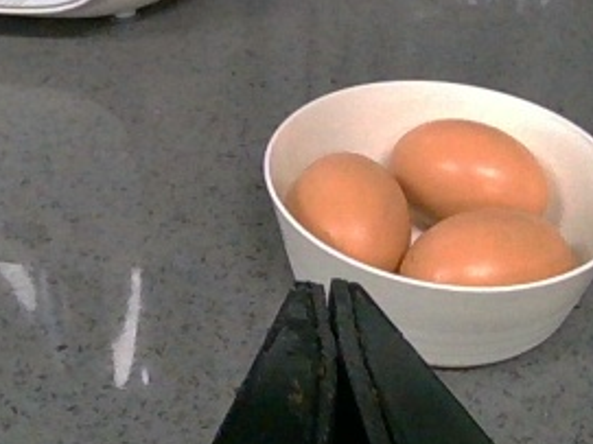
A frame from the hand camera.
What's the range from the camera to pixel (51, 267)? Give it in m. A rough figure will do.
0.32 m
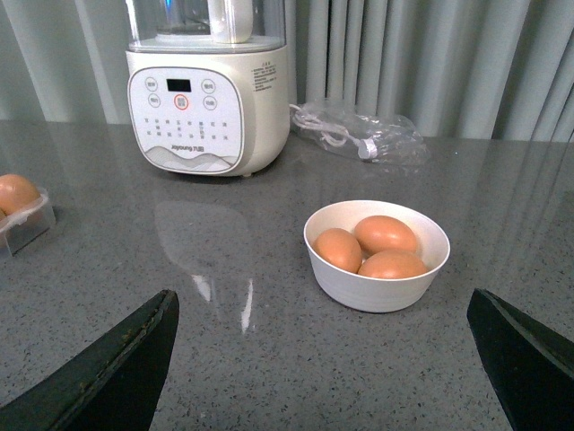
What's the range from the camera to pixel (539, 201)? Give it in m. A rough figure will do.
0.45 m
